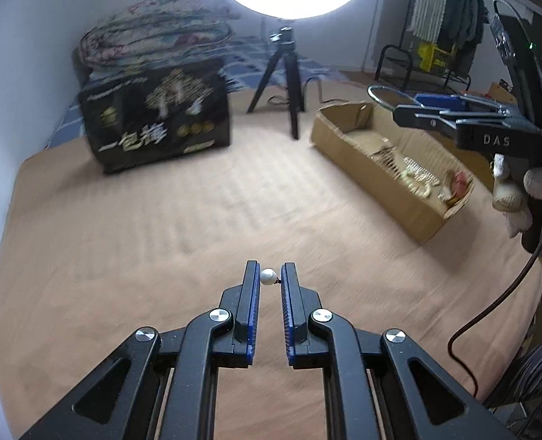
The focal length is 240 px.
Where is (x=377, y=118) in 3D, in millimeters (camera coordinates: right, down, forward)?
(217, -202, 417)

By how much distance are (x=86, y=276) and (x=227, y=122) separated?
302mm

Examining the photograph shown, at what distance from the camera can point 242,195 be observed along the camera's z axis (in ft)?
1.04

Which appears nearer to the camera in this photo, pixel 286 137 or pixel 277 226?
pixel 277 226

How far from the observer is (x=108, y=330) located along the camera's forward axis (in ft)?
0.62

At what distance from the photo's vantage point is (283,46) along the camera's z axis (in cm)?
32.9

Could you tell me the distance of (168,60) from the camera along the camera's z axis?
0.80 meters

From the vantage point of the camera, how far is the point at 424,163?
0.37 meters

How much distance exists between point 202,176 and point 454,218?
413 millimetres

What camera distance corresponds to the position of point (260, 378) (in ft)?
0.60

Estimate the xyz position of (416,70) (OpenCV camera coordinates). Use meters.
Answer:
(1.265, -1.265, 1.467)

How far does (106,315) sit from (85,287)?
49 millimetres

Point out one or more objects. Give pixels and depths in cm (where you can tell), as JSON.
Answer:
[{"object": "tripod", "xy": [292, 79], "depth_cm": 36.4}, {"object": "rack", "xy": [442, 41]}, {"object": "folded quilt", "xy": [155, 28], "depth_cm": 67.8}, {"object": "cardboard box", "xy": [392, 165]}, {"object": "bed", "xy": [150, 258], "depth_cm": 24.8}, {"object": "printed bag", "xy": [156, 115], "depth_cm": 30.3}]

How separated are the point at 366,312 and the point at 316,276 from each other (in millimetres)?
68

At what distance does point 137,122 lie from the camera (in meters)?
0.30

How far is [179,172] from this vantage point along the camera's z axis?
33.8 centimetres

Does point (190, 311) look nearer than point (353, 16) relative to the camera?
Yes

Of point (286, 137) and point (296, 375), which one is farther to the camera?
point (286, 137)
